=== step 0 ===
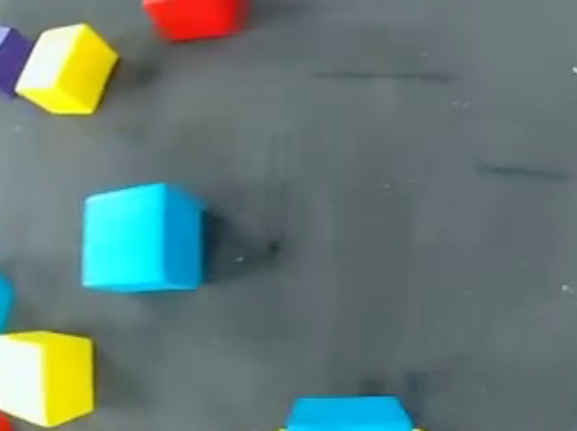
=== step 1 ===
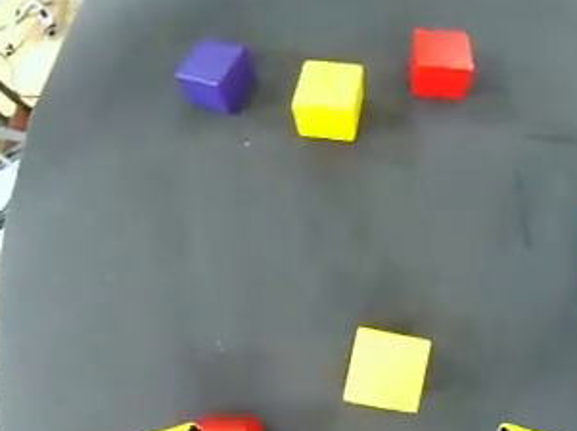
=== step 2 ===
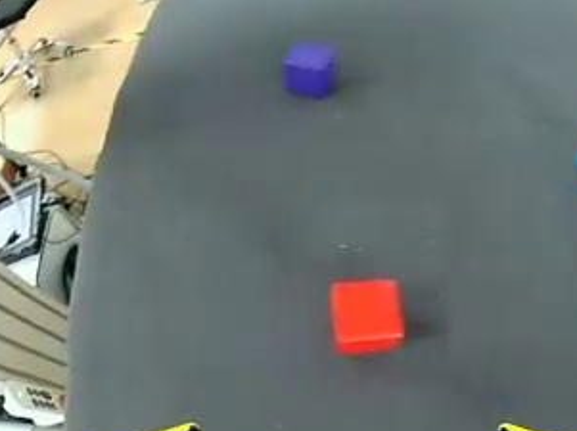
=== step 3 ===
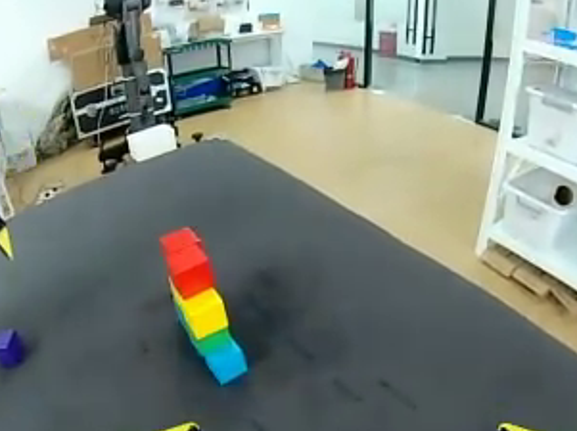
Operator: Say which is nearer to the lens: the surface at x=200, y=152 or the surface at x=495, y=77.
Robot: The surface at x=200, y=152.
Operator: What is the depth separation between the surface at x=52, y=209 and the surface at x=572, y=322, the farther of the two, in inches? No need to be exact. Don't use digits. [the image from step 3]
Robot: Nineteen inches.
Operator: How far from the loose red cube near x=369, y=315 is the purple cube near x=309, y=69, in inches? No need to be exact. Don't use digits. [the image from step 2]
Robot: Seven inches.
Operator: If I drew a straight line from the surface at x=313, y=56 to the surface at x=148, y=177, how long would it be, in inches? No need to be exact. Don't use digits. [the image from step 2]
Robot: Six inches.
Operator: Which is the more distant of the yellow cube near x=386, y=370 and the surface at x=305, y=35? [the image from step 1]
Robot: The surface at x=305, y=35.
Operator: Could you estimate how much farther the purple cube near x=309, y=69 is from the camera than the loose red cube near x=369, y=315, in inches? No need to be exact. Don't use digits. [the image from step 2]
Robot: Four inches.
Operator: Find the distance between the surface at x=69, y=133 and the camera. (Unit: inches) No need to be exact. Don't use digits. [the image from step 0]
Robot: Seven inches.
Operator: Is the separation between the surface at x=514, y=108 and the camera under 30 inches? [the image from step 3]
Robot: No.
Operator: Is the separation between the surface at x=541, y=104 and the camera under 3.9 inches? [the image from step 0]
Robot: No.
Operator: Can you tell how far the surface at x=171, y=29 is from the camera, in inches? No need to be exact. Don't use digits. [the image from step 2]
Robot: Fifteen inches.
